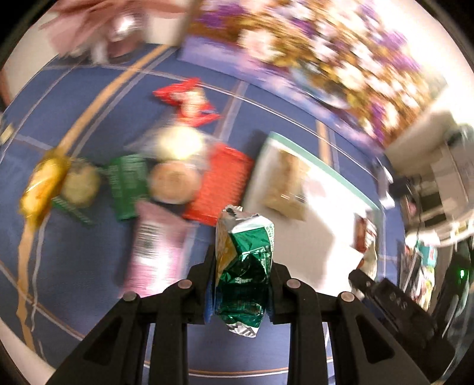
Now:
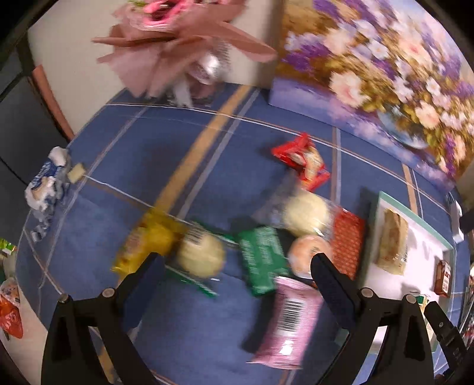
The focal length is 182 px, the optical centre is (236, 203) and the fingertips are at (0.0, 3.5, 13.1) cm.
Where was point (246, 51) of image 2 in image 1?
[157, 11]
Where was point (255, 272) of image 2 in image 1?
[118, 196]
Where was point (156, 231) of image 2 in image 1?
[50, 167]
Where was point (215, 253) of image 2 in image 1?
[90, 181]
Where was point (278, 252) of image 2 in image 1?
[142, 178]
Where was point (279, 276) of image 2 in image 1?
[141, 201]
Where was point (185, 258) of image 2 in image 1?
[67, 189]
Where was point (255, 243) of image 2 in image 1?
[121, 169]
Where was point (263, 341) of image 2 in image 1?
[126, 270]
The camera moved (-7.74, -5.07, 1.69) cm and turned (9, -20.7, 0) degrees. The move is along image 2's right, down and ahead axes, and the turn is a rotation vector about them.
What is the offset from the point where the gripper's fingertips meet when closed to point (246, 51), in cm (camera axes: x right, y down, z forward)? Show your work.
Same point in image 1: (157, 11)
Lens distortion: too large to triangulate
Estimated depth ≈ 19.6 cm
Right of the camera ≈ 1.5 cm
Down from the camera ≈ -22.1 cm
Offset = (right, down, depth) − fingertips = (1.5, -22.1, 19.6) − (0.0, 3.5, 13.1) = (1.5, -25.6, 6.5) cm
If I closed now, would that point be between the fingertips? no
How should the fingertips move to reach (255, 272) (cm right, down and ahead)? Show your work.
Same point in image 1: (118, 196)
Lens distortion: too large to triangulate
Estimated depth ≈ 17.6 cm
Right of the camera ≈ 1.9 cm
Down from the camera ≈ 7.0 cm
Offset = (right, down, depth) − fingertips = (1.9, 7.0, 17.6) − (0.0, 3.5, 13.1) = (1.9, 3.5, 4.5) cm
If I closed now, would that point be between the fingertips? no
